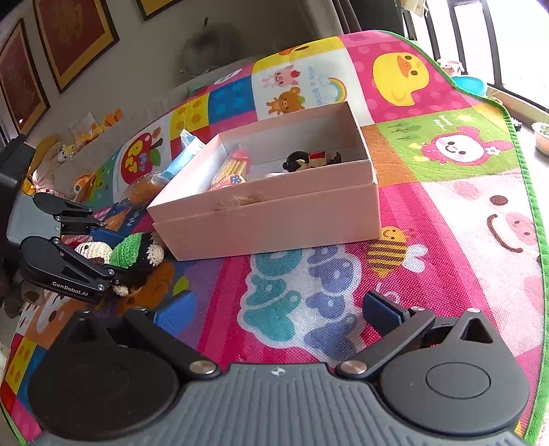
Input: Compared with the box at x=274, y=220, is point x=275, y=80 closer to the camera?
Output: No.
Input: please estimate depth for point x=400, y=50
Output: Point x=400, y=50 sits about 35.9 centimeters away.
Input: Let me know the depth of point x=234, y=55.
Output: The depth is 98.7 centimeters.
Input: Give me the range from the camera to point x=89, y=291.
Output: 16.9 centimeters, roughly.
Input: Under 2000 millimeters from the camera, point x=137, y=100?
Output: Yes.
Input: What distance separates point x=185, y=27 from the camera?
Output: Depth: 96.8 centimeters.
